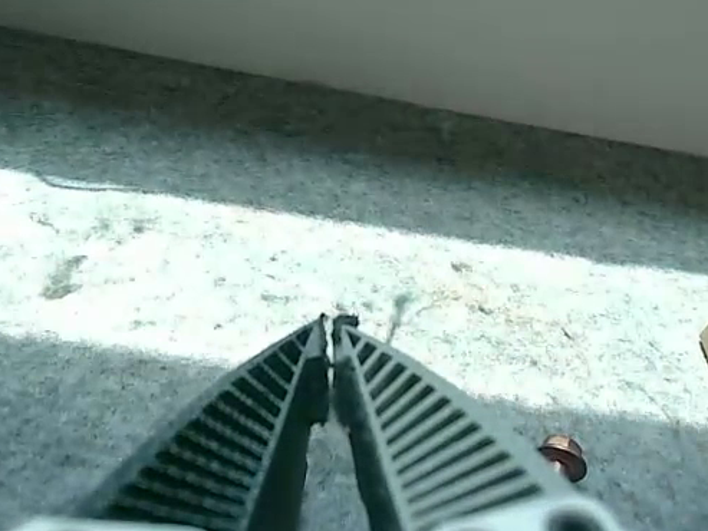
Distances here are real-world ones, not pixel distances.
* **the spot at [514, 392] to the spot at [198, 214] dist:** 172 millimeters
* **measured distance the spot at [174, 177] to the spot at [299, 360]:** 241 millimeters
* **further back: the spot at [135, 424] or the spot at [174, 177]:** The spot at [174, 177]
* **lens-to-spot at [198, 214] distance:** 322 millimeters
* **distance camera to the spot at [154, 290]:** 278 millimeters
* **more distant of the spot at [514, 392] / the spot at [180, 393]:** The spot at [514, 392]
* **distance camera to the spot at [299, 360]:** 122 millimeters
